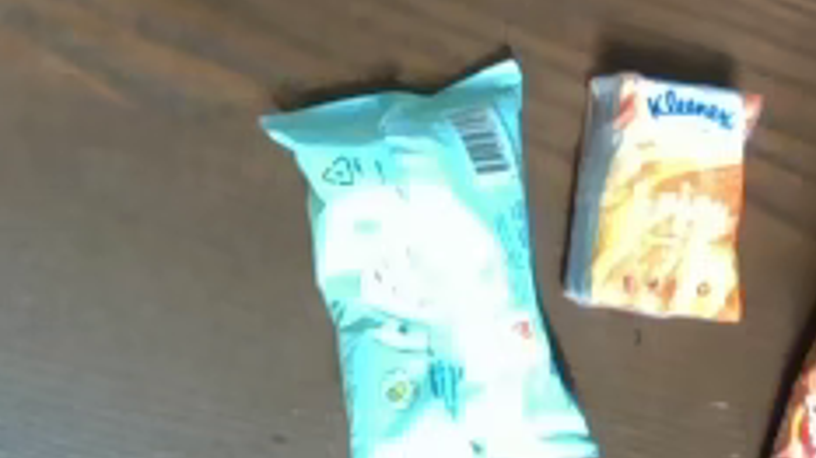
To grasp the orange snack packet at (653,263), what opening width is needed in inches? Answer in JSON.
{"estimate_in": 1.9}

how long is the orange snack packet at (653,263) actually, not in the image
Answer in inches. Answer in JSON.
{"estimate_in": 2.8}

